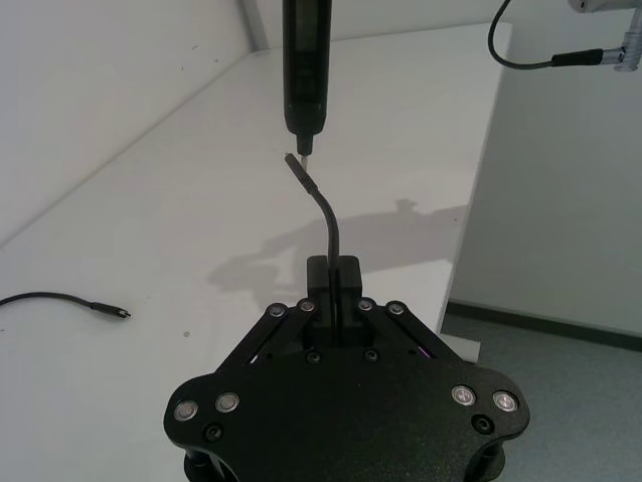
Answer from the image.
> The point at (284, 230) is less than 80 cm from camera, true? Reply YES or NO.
YES.
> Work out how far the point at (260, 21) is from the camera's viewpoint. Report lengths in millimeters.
The camera is 843 mm from the point at (260, 21).
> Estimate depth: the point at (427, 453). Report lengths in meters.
It's 0.088 m away.
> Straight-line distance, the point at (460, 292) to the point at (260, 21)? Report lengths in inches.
The distance is about 34.7 in.
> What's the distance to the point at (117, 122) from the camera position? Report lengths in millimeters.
Around 625 mm.
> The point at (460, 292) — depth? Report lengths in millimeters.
1159 mm from the camera.
